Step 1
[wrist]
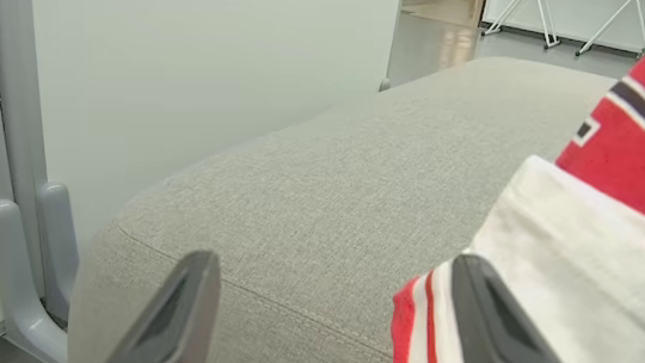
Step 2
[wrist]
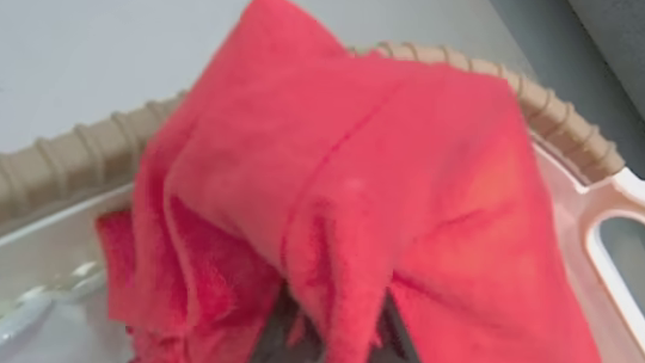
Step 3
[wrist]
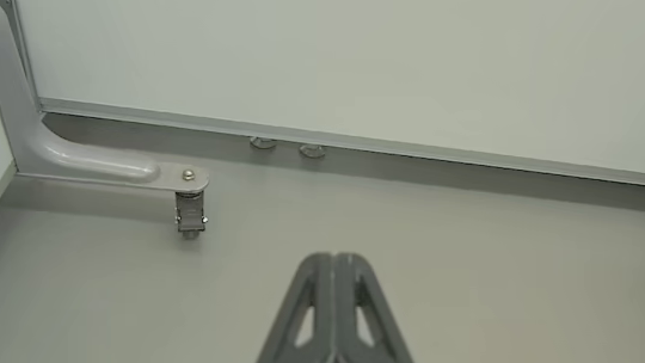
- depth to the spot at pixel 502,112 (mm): 756
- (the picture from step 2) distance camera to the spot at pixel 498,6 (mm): 414
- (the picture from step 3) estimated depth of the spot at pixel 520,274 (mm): 733
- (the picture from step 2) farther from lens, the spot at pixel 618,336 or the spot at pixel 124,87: spot at pixel 124,87
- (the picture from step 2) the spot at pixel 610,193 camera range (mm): 156
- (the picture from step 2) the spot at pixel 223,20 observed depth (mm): 314
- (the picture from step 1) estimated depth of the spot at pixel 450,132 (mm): 659
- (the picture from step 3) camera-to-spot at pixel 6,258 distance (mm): 641
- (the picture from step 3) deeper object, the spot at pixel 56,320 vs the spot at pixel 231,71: spot at pixel 231,71
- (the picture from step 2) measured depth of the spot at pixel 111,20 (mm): 287
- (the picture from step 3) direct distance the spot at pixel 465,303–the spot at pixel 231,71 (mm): 393
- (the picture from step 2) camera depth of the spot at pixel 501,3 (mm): 416
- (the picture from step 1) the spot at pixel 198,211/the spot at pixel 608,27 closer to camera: spot at pixel 198,211
